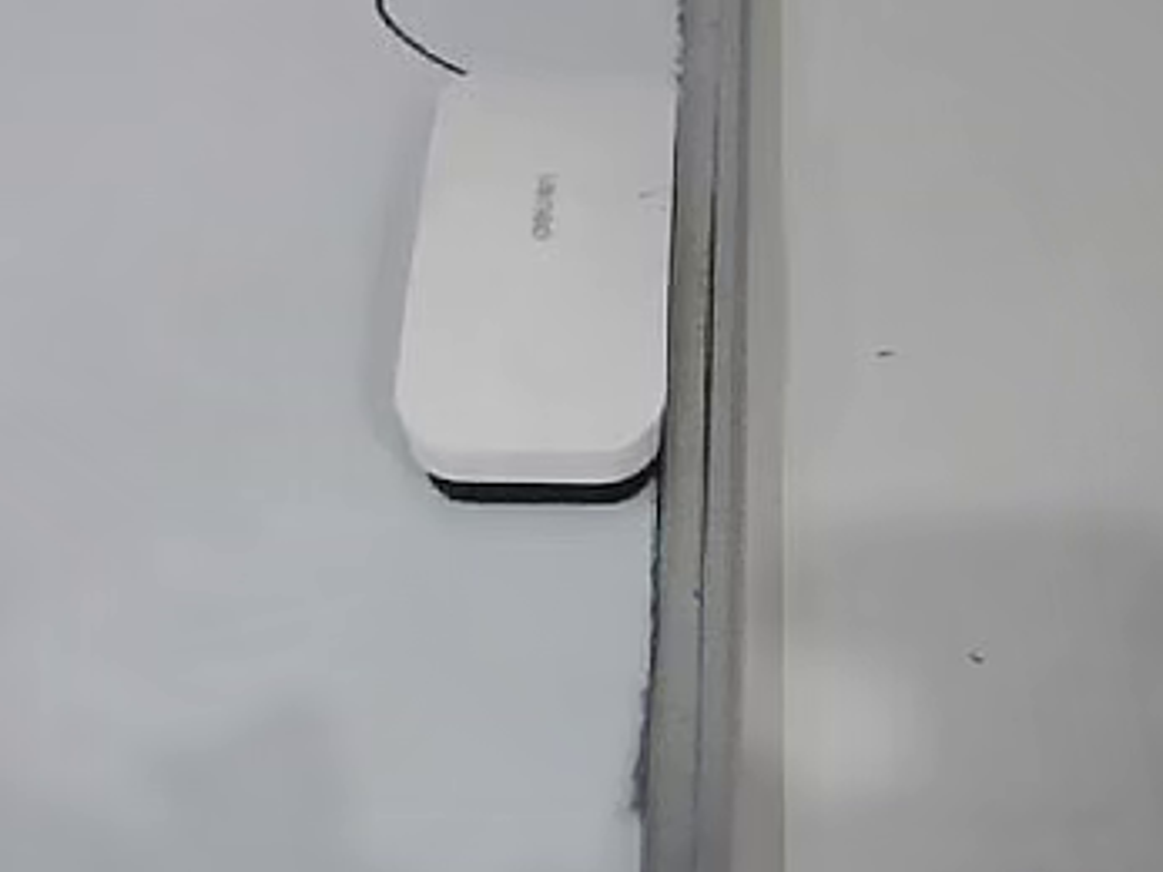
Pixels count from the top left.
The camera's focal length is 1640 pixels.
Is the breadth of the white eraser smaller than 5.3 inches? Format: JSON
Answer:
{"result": true}
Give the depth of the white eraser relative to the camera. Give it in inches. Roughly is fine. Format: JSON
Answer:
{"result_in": 15}
